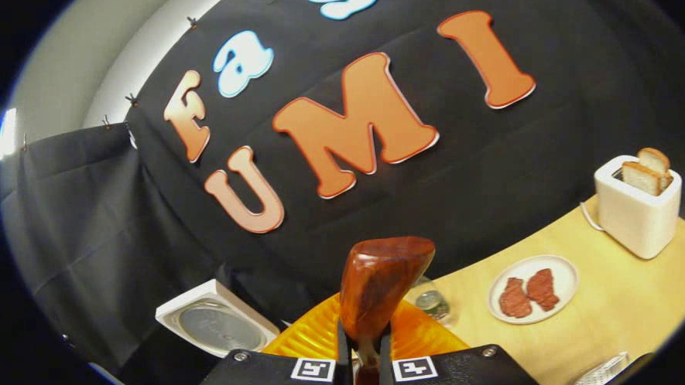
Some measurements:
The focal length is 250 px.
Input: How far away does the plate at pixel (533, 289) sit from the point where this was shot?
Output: approximately 0.368 meters
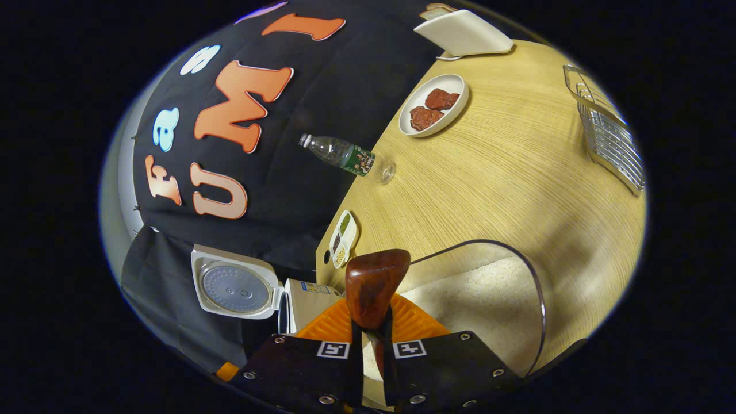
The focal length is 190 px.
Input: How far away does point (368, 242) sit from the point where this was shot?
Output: approximately 0.429 meters
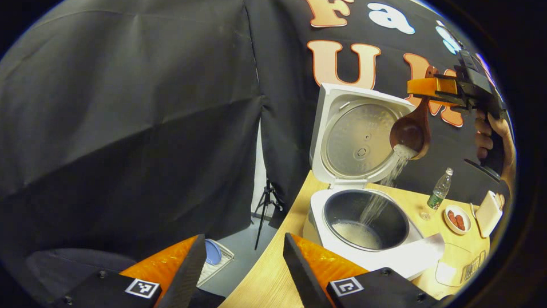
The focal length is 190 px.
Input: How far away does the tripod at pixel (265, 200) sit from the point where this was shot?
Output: approximately 1.265 meters
